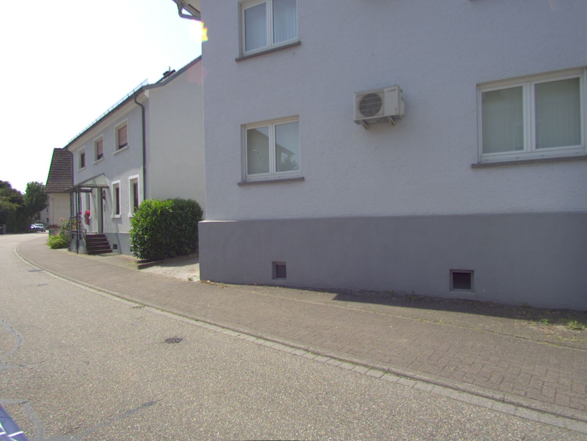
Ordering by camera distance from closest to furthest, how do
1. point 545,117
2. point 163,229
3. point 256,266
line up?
point 545,117 → point 256,266 → point 163,229

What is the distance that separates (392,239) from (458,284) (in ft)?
4.35

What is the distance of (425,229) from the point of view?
21.4 ft

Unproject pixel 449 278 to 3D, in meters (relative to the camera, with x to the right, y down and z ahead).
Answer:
(2.65, 0.95, 6.36)

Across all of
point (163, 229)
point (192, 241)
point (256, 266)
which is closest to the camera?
point (256, 266)

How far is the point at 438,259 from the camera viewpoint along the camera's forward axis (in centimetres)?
644

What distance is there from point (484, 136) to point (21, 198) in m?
78.8

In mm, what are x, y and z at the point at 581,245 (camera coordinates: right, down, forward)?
(4241, 361, 5610)

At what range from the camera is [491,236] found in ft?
20.1

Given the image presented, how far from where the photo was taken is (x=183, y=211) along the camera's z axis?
42.5 feet

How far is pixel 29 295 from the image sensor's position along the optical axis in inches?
299

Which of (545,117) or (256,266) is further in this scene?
(256,266)

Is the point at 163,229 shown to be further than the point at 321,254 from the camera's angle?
Yes

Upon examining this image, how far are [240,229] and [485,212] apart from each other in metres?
4.80

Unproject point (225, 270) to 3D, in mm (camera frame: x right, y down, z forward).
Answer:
(-1571, 1122, 8353)

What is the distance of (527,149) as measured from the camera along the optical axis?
6101 mm

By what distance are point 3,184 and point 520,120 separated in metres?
83.0

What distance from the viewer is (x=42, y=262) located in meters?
13.9

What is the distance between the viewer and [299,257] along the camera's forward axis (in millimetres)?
7556

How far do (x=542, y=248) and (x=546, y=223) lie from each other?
0.37m

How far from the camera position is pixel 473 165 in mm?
6281

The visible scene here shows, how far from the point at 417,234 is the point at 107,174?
15.3 meters
